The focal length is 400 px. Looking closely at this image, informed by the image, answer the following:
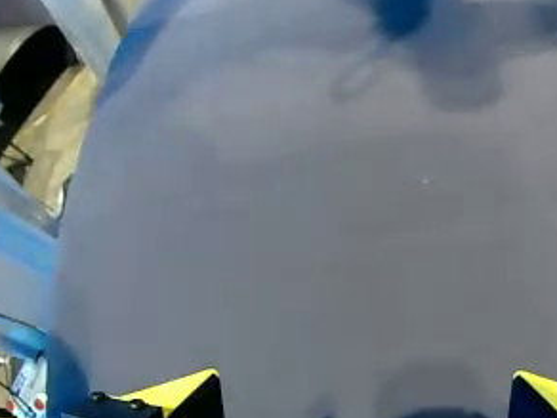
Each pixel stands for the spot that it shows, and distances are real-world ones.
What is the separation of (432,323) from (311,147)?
162mm

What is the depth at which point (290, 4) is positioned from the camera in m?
0.416

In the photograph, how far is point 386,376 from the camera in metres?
0.219

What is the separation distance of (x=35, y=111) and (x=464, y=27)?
2663mm

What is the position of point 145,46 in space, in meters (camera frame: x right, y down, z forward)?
(-0.184, -0.212, 0.484)

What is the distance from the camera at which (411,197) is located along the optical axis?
264 millimetres

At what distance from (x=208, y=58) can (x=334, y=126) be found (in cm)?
19.0

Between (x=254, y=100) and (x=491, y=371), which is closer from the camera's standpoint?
(x=491, y=371)

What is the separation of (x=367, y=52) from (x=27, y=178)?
2171mm

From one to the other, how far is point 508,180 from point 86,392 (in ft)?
1.228

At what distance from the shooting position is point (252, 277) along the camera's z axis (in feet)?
0.919

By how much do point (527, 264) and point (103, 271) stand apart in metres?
0.338

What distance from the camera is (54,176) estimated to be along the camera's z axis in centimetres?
179.0

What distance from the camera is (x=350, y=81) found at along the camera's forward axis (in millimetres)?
331

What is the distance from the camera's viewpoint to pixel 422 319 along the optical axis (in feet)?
0.741

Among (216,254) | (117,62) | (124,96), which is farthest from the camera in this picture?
(117,62)

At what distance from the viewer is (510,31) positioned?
301mm

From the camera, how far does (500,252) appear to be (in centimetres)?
22.5

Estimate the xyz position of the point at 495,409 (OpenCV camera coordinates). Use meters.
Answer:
(0.120, 0.117, 0.186)

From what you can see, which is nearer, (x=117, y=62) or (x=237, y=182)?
(x=237, y=182)

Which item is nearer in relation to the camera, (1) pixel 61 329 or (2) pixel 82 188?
(1) pixel 61 329

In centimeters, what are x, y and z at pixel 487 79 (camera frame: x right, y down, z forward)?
(16.6, -11.1, 28.5)

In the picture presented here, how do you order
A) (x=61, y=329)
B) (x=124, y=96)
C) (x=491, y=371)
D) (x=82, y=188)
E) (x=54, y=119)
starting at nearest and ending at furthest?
(x=491, y=371) → (x=61, y=329) → (x=82, y=188) → (x=124, y=96) → (x=54, y=119)
